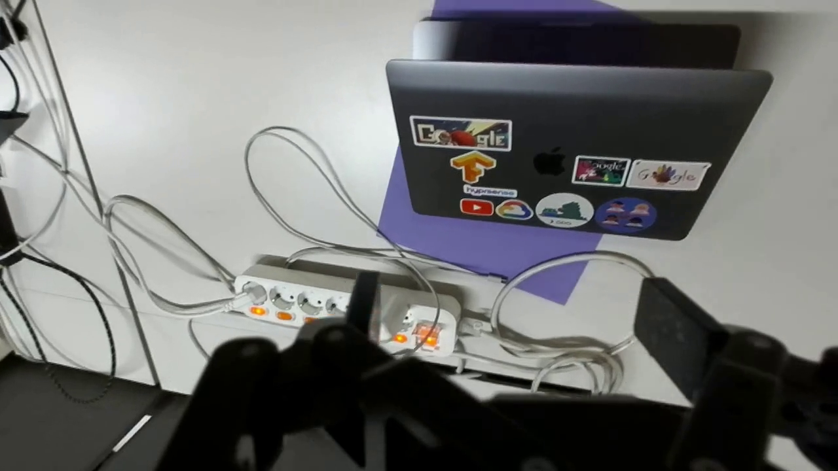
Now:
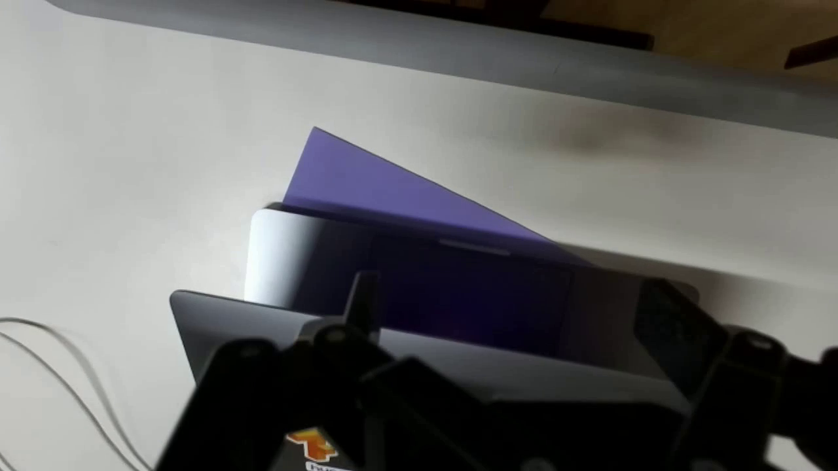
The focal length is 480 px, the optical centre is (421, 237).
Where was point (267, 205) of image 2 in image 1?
[422, 19]
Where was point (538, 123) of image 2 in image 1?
out of view
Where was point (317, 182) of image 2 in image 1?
out of view
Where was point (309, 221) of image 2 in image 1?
[451, 25]
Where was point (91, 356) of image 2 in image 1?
[325, 144]
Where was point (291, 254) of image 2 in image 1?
[441, 52]
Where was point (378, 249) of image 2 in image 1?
[498, 39]
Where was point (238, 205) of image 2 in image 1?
[403, 24]
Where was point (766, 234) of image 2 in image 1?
out of view
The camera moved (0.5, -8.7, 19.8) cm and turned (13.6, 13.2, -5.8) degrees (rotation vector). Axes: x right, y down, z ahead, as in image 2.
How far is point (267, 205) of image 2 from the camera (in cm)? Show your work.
Same point in image 1: (422, 19)
Lens distortion: small
Corrected for the turn = (422, 19) rotated by (-13.6, -13.2, 5.8) degrees = (329, 138)
Parallax in y = 138 - 205 = -67 px
Pixels from centre = 138 - 237 = -99 px
Depth = (focal length · move down - pixels from centre · move ahead) / parallax = (480 · (-8.7) - (-99) · 19.8) / (-67) = (-4176 - (-1960.2)) / (-67) = -2215.8 / (-67) = 33.1 cm
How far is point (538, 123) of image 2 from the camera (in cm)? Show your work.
Same point in image 1: out of view, so can't triangulate
Depth by eye ≈ 31.3 cm
